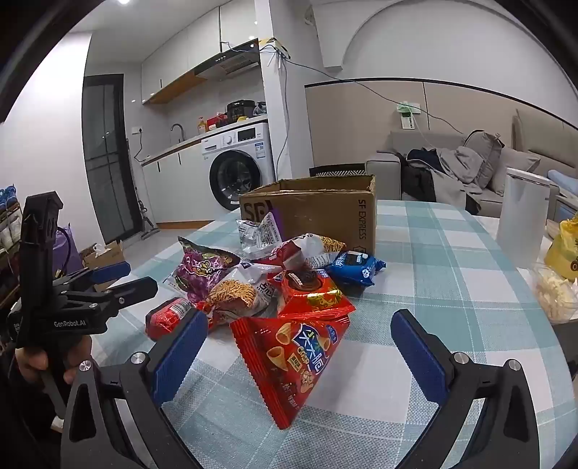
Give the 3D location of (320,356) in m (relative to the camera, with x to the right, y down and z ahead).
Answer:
(0.015, 0.074, 0.141)

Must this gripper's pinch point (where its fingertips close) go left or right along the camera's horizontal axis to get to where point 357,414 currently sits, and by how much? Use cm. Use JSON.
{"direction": "right", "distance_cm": 3.9}

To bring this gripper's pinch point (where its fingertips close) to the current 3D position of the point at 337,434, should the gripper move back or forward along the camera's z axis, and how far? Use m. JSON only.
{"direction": "back", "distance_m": 0.023}

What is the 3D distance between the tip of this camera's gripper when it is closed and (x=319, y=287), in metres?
0.065

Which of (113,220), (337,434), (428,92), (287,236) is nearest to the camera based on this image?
(337,434)

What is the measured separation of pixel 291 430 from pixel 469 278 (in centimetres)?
27.1

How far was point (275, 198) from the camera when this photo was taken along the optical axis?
0.298 m

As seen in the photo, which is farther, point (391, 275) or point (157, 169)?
point (157, 169)

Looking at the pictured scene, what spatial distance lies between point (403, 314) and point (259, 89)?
234.5 centimetres

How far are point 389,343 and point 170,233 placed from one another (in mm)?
2497

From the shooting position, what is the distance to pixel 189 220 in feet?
6.856

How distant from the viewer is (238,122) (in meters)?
1.435

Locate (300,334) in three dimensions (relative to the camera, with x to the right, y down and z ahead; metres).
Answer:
(0.001, 0.054, 0.133)

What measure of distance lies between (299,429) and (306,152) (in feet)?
6.167

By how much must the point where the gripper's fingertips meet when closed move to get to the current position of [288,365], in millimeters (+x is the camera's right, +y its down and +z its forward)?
(-8, 34, -8)

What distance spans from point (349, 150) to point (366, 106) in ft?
1.462

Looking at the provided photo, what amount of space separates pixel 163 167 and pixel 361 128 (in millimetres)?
2010

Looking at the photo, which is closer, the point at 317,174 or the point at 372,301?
the point at 372,301

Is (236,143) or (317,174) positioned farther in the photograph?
(317,174)

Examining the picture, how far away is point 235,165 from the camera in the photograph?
1568 mm

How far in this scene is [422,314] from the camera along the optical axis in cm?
19.5

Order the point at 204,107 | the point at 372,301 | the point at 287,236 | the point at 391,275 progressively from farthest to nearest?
1. the point at 204,107
2. the point at 287,236
3. the point at 391,275
4. the point at 372,301

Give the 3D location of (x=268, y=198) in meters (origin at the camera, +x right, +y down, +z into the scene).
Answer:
(-0.043, -0.071, 0.301)

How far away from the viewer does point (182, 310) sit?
208 millimetres

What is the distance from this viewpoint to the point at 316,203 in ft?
0.902

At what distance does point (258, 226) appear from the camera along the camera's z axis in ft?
0.952

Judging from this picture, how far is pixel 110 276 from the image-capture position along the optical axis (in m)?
0.199
